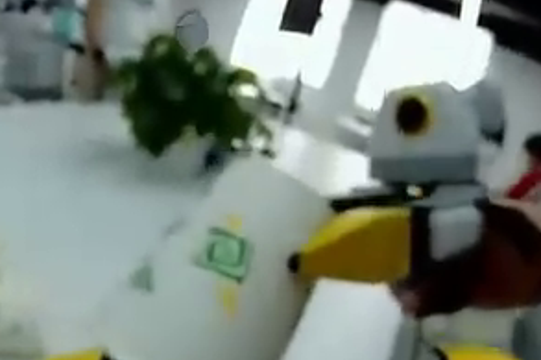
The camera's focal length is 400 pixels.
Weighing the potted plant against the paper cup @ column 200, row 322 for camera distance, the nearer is the paper cup.
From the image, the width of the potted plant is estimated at 289mm.
